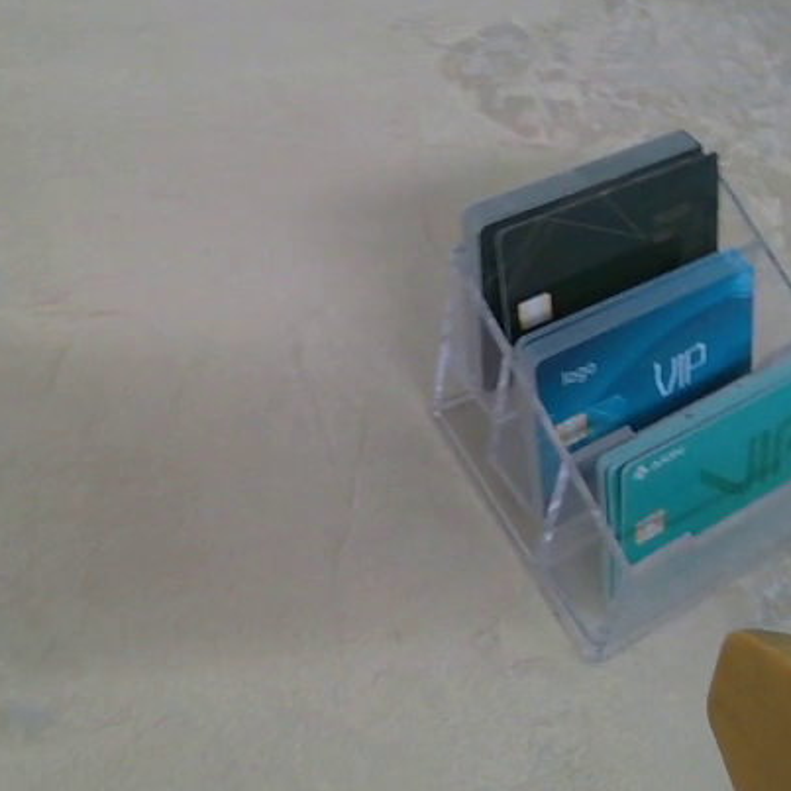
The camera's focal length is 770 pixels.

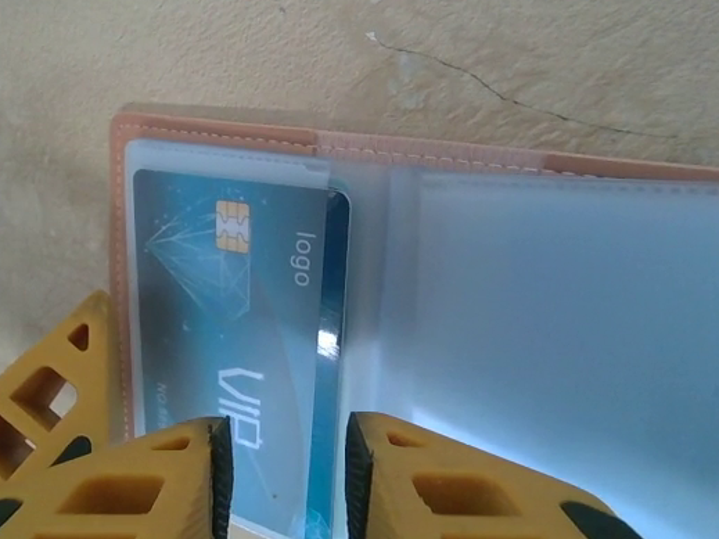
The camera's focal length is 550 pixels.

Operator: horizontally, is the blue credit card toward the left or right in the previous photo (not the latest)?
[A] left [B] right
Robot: B
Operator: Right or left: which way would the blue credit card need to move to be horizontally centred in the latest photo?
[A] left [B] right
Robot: B
